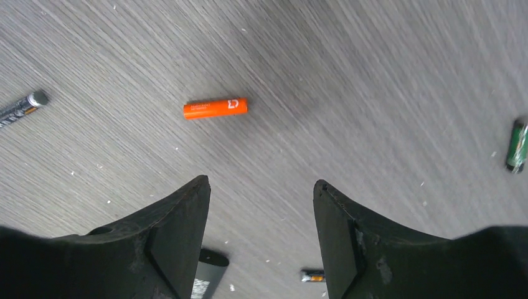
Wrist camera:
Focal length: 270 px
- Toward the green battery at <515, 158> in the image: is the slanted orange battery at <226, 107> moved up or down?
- down
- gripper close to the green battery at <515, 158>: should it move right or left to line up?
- right
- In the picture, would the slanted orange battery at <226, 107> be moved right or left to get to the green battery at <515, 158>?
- right
